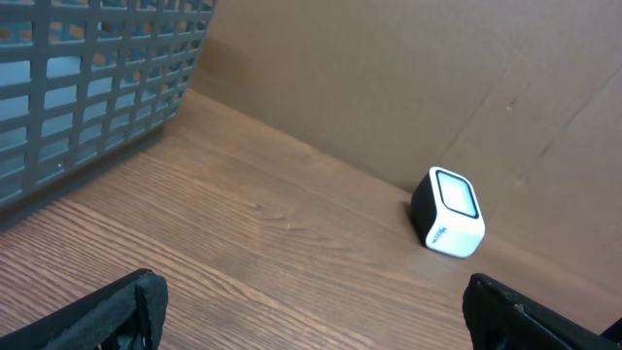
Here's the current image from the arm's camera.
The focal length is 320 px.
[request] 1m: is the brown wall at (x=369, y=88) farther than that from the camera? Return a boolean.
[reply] False
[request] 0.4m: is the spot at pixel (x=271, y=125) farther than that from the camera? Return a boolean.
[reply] True
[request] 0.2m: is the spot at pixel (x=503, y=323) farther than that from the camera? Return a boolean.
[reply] False
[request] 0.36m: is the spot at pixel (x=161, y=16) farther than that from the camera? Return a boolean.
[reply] False
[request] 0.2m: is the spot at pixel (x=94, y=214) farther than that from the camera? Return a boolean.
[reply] True
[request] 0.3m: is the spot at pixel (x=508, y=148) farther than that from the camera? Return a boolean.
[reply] True
